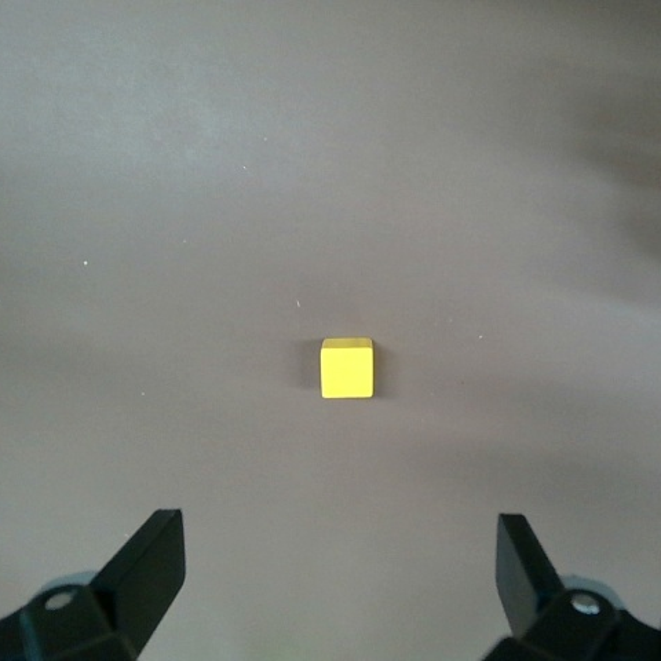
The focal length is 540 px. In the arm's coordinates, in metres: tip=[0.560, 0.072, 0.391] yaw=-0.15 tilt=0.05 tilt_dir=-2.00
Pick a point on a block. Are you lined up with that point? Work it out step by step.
Block: pixel (344, 357)
Going straight down, the gripper lands at: (371, 329)
Offset right in the image ≈ -0.025 m
Offset up in the image ≈ -0.021 m
Image right, in the arm's axes = (cos(yaw), sin(yaw)) = (cos(-0.15), sin(-0.15)) = (0.989, -0.149)
Image up, in the arm's axes = (-sin(yaw), cos(yaw)) = (0.149, 0.989)
Move = offset right × image right + offset up × image up = -0.025 × (0.989, -0.149) + (-0.021) × (0.149, 0.989) = (-0.028, -0.017) m
Goal = tip + move = (0.560, 0.072) + (-0.028, -0.017) = (0.532, 0.055) m
Length of the move = √((-0.028)² + (-0.017)²) = 0.033 m
Lined up (within 0.02 m)? 0.033 ≥ 0.02, so no
